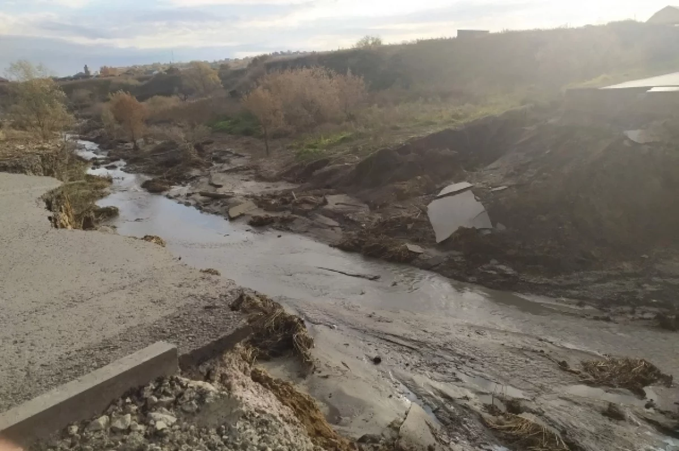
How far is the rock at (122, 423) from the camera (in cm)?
337.9
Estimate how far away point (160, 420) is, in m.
3.490
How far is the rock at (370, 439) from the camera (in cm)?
527.7
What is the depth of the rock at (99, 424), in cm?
335.0
